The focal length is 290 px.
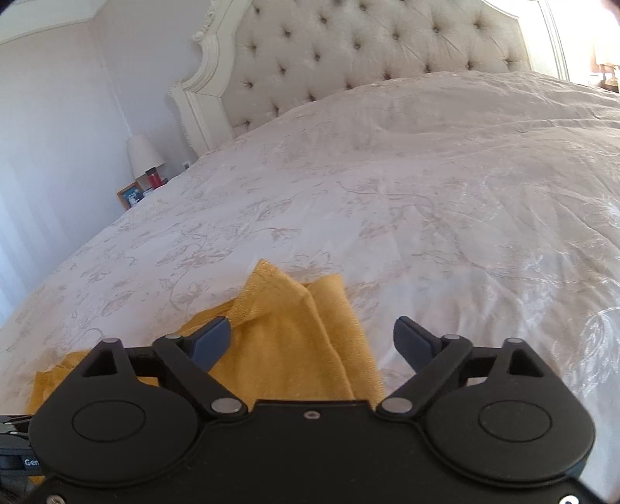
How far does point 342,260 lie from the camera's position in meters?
0.280

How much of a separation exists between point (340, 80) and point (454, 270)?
970 millimetres

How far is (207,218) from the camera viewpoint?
52.9 centimetres

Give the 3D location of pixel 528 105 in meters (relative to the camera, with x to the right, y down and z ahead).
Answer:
(0.459, -0.321, 0.426)

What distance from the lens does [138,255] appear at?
1.595 feet

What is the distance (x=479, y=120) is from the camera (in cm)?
47.6

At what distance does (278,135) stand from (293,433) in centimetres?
86.2

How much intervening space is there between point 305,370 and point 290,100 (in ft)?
3.600

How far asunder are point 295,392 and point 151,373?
103 millimetres

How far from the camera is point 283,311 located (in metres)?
0.221

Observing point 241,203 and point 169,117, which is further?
point 169,117

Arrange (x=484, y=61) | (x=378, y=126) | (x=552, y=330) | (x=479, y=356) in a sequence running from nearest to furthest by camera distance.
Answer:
(x=479, y=356) → (x=552, y=330) → (x=378, y=126) → (x=484, y=61)

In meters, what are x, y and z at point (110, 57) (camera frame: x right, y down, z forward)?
(-1.279, -1.250, 1.155)

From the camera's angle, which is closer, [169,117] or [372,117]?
[372,117]

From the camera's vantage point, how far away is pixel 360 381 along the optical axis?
0.157 metres

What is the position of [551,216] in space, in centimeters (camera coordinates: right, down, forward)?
(22.7, -3.8, 20.4)

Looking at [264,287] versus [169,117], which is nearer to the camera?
[264,287]

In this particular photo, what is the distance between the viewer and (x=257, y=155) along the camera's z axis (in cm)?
78.0

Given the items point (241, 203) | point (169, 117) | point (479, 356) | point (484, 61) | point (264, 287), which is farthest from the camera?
point (169, 117)

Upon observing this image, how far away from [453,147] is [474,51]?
0.683 m

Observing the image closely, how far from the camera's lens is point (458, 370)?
7.2 centimetres

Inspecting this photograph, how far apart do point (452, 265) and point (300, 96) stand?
40.08 inches

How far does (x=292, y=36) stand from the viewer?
0.868 metres
